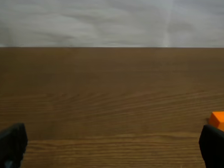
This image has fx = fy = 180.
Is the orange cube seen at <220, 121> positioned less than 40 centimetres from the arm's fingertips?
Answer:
Yes
